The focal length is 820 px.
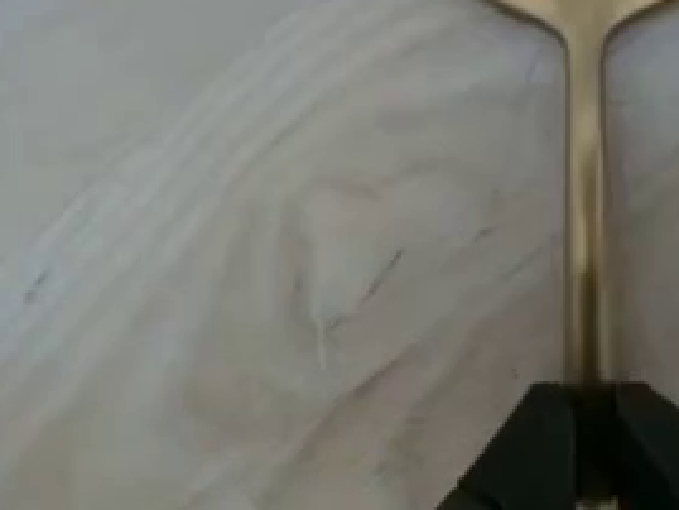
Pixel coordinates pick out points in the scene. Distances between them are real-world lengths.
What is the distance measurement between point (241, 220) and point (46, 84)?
0.034m

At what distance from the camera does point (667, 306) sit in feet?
0.340

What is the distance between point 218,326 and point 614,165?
6.1 centimetres

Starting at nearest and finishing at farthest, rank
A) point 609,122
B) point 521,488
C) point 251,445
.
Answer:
point 521,488 < point 609,122 < point 251,445

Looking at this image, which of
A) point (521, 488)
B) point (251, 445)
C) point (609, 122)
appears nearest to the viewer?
point (521, 488)

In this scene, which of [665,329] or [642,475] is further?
[665,329]

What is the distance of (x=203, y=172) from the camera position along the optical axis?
12.2 centimetres

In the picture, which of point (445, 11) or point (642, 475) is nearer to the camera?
point (642, 475)

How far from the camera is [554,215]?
10.7 centimetres

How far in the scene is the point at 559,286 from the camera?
0.354ft

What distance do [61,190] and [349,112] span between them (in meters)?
0.044

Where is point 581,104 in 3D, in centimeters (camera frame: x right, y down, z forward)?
(3.1, -1.9, 10.2)

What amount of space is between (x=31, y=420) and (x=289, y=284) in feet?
0.153

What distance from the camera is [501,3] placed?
0.104 meters

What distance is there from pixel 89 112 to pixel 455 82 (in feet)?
0.174

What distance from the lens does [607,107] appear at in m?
0.103

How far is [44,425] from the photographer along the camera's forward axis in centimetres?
13.4

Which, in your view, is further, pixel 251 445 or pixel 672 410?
pixel 251 445

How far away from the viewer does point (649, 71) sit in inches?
3.98

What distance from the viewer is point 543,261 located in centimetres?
10.8

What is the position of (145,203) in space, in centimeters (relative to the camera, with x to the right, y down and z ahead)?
(-2.7, -0.7, 12.5)

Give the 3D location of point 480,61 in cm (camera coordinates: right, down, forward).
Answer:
(1.9, -2.6, 10.8)
